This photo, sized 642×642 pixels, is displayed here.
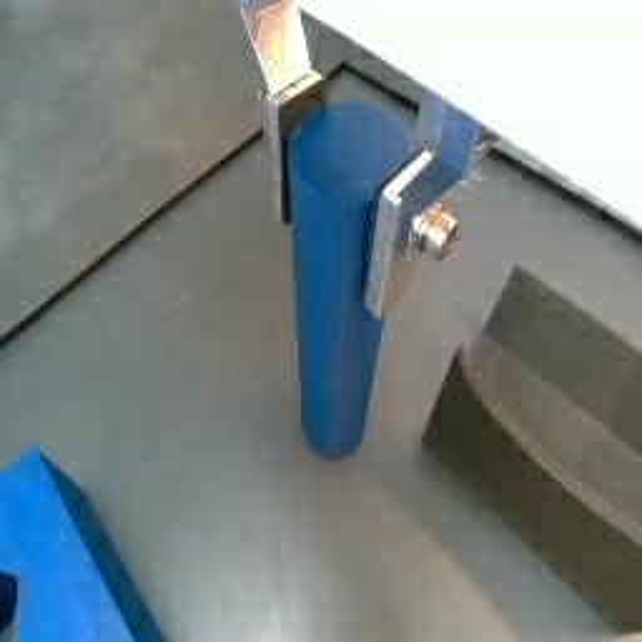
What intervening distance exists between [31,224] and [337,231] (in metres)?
0.262

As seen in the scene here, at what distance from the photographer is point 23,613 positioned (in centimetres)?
15.9

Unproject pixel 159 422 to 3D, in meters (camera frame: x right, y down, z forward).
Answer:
(-0.099, 0.048, 0.251)

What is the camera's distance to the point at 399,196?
11.4cm

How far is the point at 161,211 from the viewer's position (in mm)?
340

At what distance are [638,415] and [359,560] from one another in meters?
0.175

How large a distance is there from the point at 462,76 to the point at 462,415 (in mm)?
156

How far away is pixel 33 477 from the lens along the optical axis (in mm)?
185

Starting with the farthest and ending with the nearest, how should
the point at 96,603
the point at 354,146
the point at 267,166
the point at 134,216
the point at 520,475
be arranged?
the point at 267,166, the point at 134,216, the point at 520,475, the point at 96,603, the point at 354,146

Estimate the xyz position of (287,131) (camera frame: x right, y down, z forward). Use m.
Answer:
(-0.010, -0.052, 0.142)

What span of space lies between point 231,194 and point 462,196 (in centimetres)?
20.4

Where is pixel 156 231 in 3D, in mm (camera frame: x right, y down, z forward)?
(-132, -58, 329)

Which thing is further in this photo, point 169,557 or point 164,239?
point 164,239

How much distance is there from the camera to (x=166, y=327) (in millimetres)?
284

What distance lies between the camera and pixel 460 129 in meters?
0.101

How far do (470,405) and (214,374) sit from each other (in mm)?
162

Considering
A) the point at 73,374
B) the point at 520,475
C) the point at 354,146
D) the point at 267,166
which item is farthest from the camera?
the point at 267,166

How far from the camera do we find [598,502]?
16.9 cm

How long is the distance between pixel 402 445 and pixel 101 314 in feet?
0.743

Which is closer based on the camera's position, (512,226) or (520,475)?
(520,475)

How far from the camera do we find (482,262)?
309 millimetres

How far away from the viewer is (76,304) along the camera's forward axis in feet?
0.969

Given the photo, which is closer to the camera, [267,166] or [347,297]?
[347,297]
